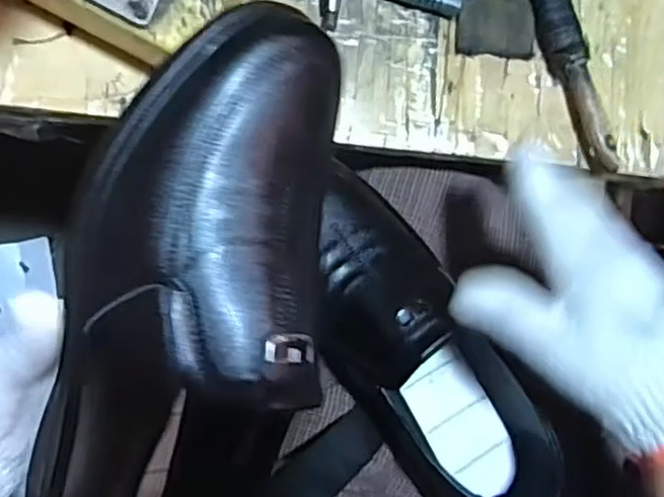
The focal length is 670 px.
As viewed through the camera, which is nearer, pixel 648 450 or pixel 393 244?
pixel 648 450

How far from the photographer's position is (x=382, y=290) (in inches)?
15.33

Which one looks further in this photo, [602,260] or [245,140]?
[602,260]

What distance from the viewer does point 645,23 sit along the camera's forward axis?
495 mm

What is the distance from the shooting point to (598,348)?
1.072ft

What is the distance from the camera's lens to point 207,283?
0.27 meters

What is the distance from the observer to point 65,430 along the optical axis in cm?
29.9

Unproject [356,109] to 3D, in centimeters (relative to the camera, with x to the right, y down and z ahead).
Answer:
(1.7, -9.3, 45.5)

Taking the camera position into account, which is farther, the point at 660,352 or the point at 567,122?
the point at 567,122

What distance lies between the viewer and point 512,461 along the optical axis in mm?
446

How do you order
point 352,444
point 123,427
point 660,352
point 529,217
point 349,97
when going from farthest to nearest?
point 349,97 > point 352,444 > point 529,217 > point 660,352 > point 123,427

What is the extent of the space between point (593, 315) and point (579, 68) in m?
0.21

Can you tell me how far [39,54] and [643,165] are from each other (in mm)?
417

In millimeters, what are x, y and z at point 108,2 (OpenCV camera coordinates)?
(-120, -133, 373)

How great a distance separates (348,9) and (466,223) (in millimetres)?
174

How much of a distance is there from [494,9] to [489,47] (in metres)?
0.03

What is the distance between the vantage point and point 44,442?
30.7cm

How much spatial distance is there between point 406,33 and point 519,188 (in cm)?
15.4

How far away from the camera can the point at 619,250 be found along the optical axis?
1.152 ft

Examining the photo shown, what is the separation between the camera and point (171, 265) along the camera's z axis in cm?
27.0

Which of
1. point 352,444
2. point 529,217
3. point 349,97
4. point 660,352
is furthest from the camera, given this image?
point 349,97

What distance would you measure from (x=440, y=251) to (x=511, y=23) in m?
0.17

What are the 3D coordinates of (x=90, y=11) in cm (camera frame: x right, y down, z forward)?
(-13.4, -13.2, 38.4)
